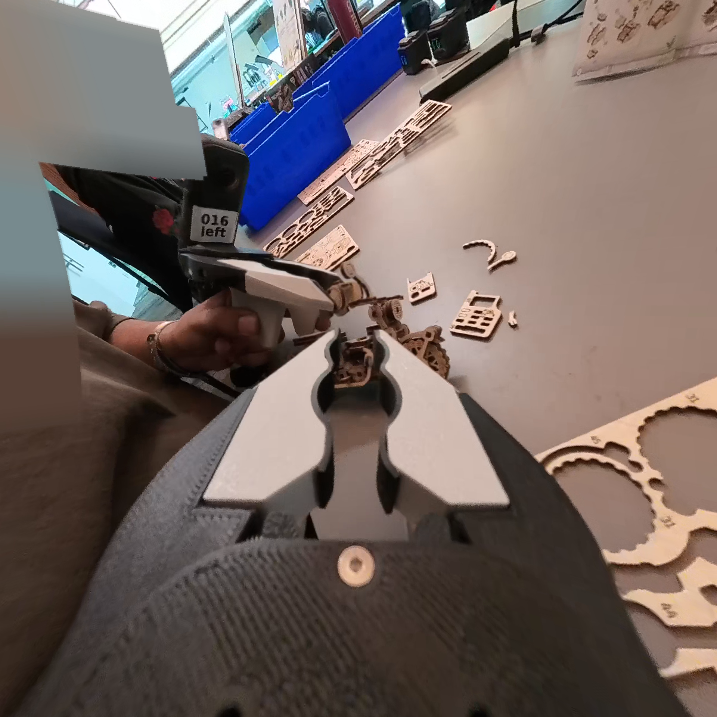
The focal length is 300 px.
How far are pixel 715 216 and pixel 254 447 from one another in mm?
252

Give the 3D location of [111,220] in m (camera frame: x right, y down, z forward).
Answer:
(-0.802, -0.449, 0.976)

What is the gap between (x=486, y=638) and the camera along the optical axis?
1.67 inches

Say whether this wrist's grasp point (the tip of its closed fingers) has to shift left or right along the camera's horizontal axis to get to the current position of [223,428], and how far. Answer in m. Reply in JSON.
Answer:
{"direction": "left", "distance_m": 0.036}

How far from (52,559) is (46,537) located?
1.1 centimetres

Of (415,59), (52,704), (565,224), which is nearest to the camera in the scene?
(52,704)

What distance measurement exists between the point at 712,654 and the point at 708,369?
10.0cm

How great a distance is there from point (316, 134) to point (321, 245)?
0.325m

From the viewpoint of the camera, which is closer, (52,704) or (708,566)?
(52,704)

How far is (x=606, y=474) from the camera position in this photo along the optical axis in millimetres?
124

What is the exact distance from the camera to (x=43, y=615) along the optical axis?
12.0 cm

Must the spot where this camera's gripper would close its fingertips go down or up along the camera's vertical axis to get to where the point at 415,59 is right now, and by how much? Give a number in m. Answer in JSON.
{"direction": "up", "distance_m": 0.632}

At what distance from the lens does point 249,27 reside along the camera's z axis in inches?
166.38

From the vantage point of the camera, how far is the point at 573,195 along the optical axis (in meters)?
0.222

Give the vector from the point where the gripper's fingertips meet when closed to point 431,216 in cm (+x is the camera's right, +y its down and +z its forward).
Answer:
(7.4, -13.1, 15.6)

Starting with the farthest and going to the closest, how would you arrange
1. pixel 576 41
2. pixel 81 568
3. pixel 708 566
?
pixel 576 41, pixel 81 568, pixel 708 566

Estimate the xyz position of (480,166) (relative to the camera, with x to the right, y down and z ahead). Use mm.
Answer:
(126, -199, 312)

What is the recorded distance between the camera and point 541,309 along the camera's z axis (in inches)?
7.22

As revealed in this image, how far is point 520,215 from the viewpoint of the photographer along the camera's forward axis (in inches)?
9.43

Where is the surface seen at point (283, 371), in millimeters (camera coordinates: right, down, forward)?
(-26, 4, 102)

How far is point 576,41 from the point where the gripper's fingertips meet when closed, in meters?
0.489

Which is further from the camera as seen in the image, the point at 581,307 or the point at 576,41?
the point at 576,41

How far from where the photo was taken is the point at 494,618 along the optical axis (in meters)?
0.044

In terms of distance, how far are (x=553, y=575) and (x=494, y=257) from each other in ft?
0.724

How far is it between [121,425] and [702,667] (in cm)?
29.4

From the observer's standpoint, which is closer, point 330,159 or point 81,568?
point 81,568

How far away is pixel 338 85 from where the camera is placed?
0.757 meters
